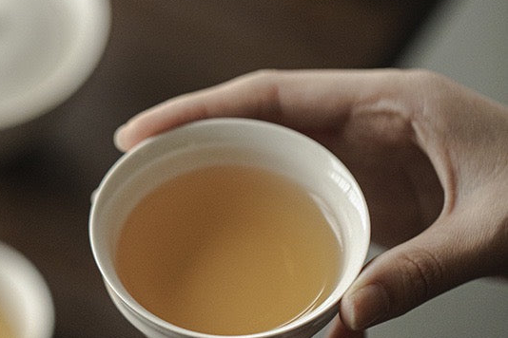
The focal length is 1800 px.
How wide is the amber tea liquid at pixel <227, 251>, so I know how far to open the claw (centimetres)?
6.1 cm
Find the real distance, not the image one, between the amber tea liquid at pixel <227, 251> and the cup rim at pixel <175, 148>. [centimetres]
3.1 cm
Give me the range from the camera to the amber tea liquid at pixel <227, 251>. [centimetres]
49.2 cm
